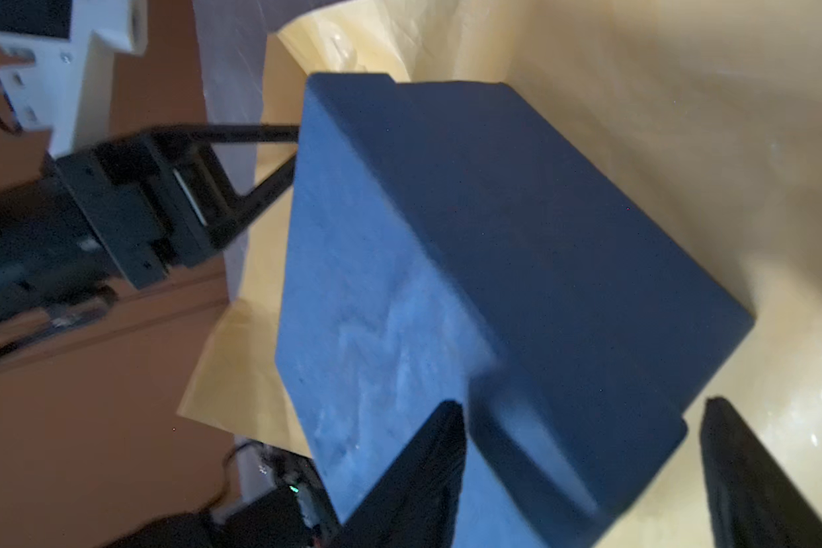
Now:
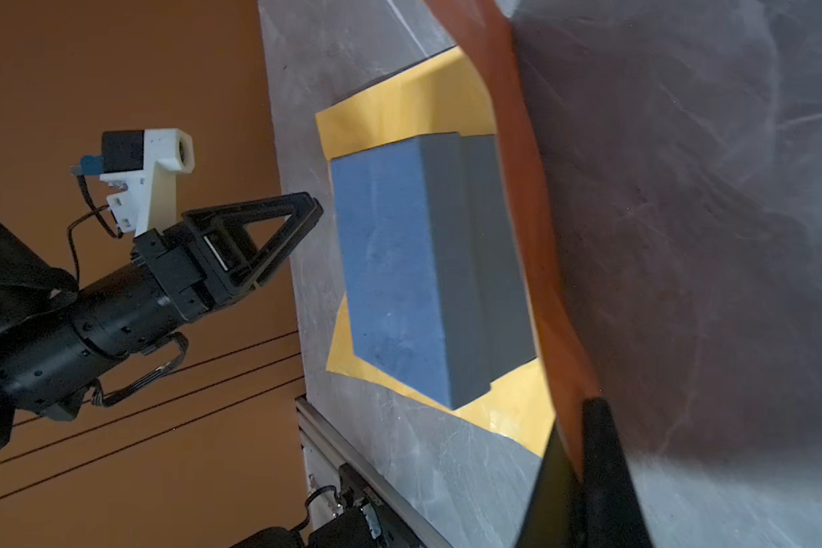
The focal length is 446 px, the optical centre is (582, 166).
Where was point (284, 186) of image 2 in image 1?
[206, 73]
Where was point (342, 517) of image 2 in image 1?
[269, 498]
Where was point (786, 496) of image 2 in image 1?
out of view
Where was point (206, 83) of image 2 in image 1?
out of view
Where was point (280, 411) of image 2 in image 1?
[197, 336]
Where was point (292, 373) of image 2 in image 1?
[215, 294]
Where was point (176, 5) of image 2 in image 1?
out of view
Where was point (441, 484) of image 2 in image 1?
hidden
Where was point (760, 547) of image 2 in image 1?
out of view
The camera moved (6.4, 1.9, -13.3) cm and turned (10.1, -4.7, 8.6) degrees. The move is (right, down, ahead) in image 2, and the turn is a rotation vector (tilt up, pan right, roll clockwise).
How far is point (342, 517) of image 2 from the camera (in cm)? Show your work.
In image 1: (269, 498)
Lens distortion: small, but non-square pixels can throw off triangulation
Depth by eye ≈ 50.1 cm
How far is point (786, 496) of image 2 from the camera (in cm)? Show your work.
In image 1: out of view, so can't triangulate
Depth by eye ≈ 18.7 cm
